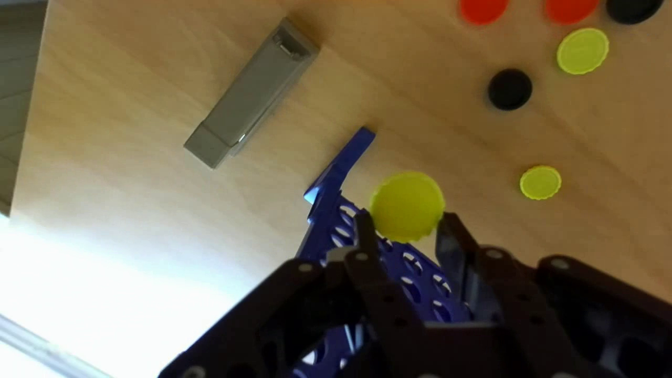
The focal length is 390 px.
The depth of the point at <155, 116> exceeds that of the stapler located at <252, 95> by 8cm.
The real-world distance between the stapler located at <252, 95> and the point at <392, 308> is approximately 26cm.
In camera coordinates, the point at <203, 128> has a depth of 34cm.
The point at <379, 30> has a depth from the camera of 30cm.
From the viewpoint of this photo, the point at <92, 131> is 43cm away.
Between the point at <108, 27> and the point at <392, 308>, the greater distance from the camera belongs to the point at <108, 27>.
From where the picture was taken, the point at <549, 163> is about 33cm away.
